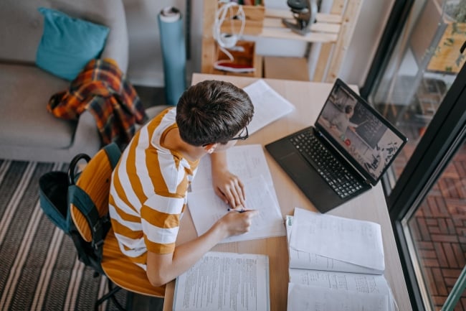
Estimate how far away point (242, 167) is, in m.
1.395
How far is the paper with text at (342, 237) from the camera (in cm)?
121.2
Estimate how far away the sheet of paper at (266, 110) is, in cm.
159.6
